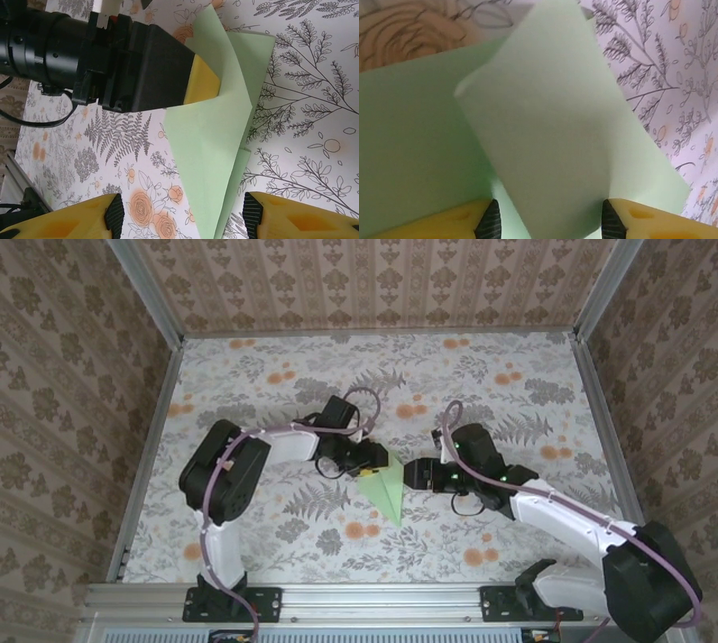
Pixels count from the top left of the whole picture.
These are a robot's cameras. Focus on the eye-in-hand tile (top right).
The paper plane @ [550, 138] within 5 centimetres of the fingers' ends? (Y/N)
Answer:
Y.
